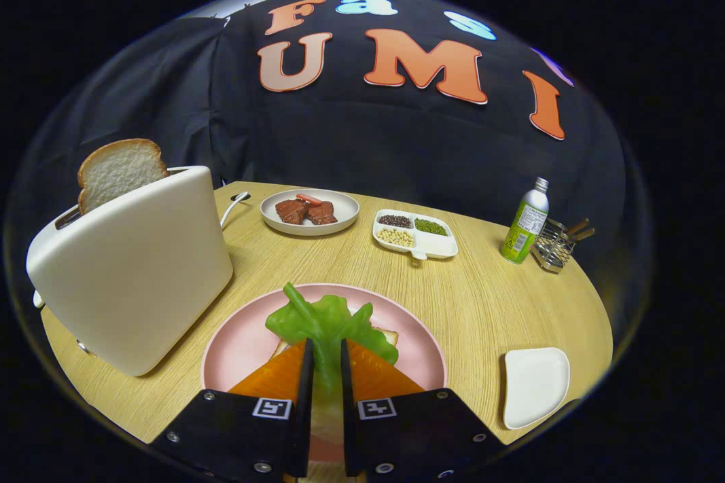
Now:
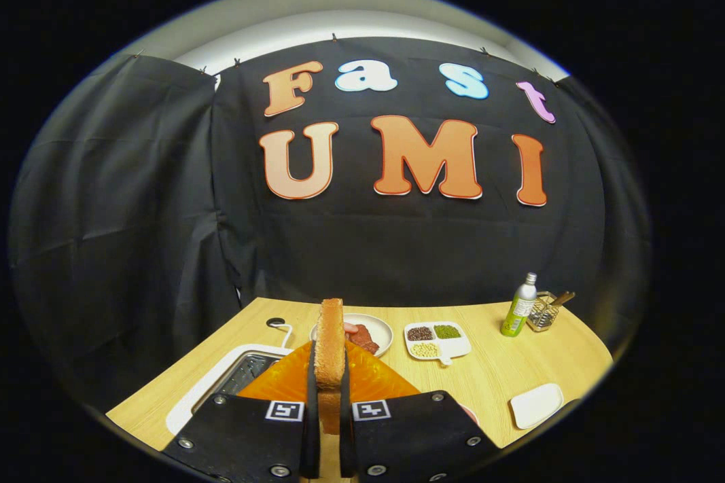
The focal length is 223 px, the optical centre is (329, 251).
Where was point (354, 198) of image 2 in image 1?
[343, 88]
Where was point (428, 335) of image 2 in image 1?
[405, 224]
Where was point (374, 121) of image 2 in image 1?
[368, 32]
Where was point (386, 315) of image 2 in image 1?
[363, 199]
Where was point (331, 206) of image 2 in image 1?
[319, 95]
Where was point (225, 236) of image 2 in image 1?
[216, 129]
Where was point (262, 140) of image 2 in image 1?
[260, 51]
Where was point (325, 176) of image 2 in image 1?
[315, 70]
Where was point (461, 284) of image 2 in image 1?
[458, 191]
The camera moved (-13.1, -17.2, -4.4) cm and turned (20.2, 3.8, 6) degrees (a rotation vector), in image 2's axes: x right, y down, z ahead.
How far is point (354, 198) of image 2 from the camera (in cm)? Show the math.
Match in image 1: (343, 88)
Lens distortion: too large to triangulate
Estimated depth ≈ 74.5 cm
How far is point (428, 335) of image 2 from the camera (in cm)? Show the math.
Match in image 1: (405, 224)
Lens distortion: too large to triangulate
Estimated depth ≈ 50.9 cm
